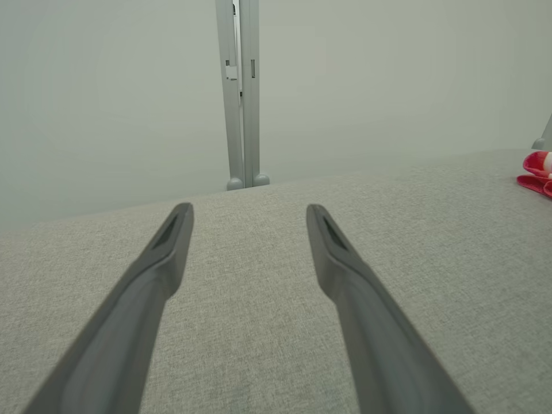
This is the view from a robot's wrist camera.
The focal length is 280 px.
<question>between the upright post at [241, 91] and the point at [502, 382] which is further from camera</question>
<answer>upright post at [241, 91]</answer>
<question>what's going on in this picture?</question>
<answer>two grey gripper fingers reach out over a mostly empty, light grey textured surface, with pale panels and metal posts behind it and a bit of something red and white at the right edge.</answer>
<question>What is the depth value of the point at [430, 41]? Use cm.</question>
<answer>67.3</answer>
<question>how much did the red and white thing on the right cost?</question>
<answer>there's no way to tell its price from the photo.</answer>
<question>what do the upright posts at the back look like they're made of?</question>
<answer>metal, probably aluminum</answer>
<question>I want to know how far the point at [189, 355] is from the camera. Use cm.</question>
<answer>17.4</answer>
